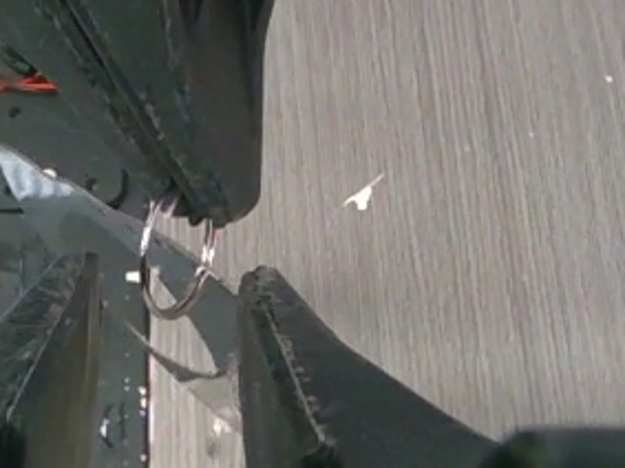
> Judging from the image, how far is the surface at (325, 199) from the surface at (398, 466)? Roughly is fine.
15 inches
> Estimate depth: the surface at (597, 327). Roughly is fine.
17 inches
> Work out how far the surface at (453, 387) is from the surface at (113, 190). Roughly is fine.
7 inches
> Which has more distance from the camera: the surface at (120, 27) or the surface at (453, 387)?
the surface at (453, 387)
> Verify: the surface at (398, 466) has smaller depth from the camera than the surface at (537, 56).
yes
